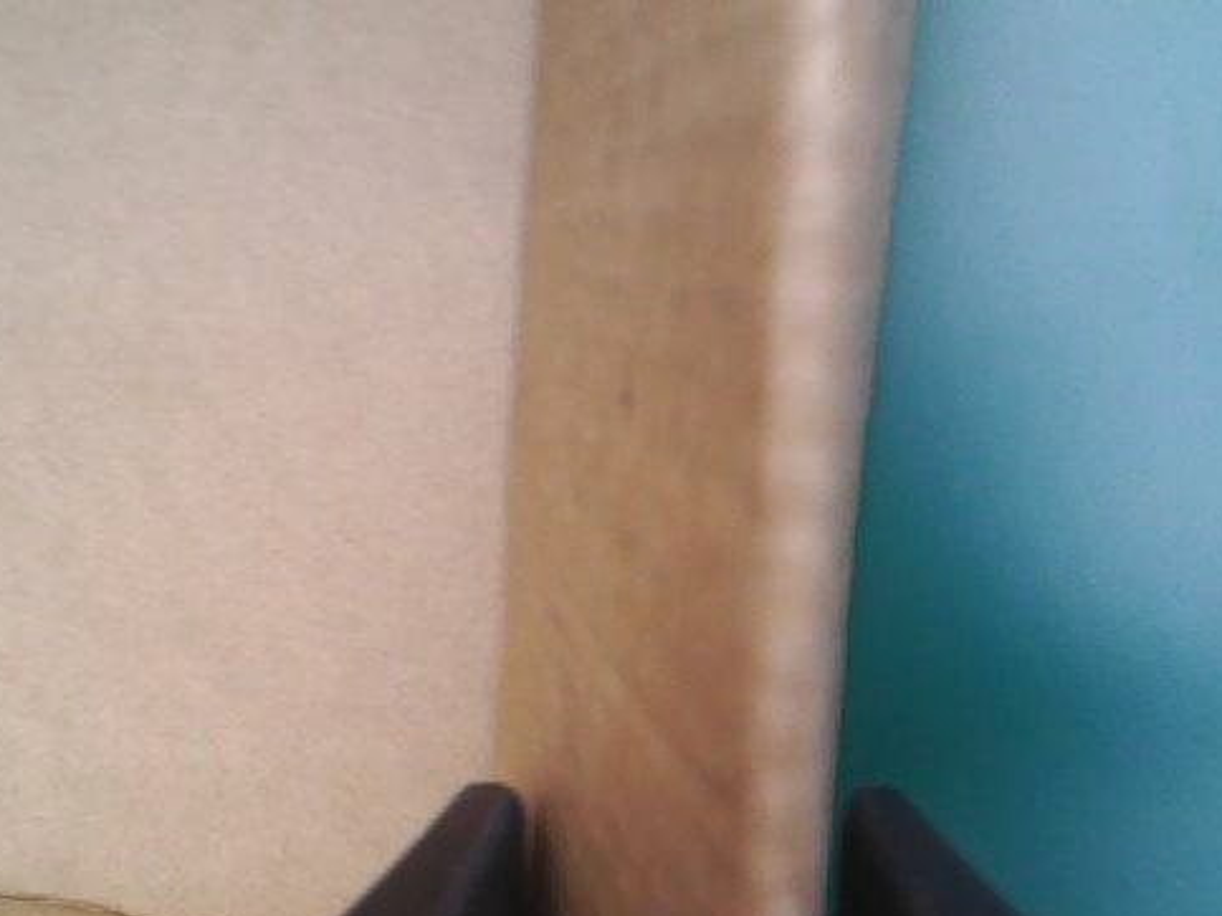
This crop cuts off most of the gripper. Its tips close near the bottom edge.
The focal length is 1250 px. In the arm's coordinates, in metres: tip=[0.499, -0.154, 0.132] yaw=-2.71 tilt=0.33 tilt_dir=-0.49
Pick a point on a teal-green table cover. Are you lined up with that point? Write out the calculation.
Teal-green table cover: at (1177, 509)
Going straight down, the gripper lands at: (757, 737)
Error right in the image ≈ 0.053 m
Error up in the image ≈ 0.035 m
Image right, in the arm's axes = (cos(yaw), sin(yaw)) = (cos(-2.71), sin(-2.71)) = (-0.908, -0.418)
Image up, in the arm's axes = (-sin(yaw), cos(yaw)) = (0.418, -0.908)
Move = error right × image right + error up × image up = 0.053 × (-0.908, -0.418) + 0.035 × (0.418, -0.908) = (-0.033, -0.054) m
New position = tip + move = (0.499, -0.154) + (-0.033, -0.054) = (0.466, -0.208) m
Length of the move = √((-0.033)² + (-0.054)²) = 0.063 m
Lined up (within 0.02 m)? 0.063 ≥ 0.02, so no
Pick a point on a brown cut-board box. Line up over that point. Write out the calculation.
Brown cut-board box: at (188, 459)
Going straight down, the gripper lands at: (757, 737)
Error right in the image ≈ -0.087 m
Error up in the image ≈ 0.038 m
Image right, in the arm's axes = (cos(yaw), sin(yaw)) = (cos(-2.71), sin(-2.71)) = (-0.908, -0.418)
Image up, in the arm's axes = (-sin(yaw), cos(yaw)) = (0.418, -0.908)
Move = error right × image right + error up × image up = -0.087 × (-0.908, -0.418) + 0.038 × (0.418, -0.908) = (0.095, 0.002) m
New position = tip + move = (0.499, -0.154) + (0.095, 0.002) = (0.594, -0.152) m
Length of the move = √(0.095² + 0.002²) = 0.095 m
Lined up to begin with (within 0.02 m)? 0.095 ≥ 0.02, so no
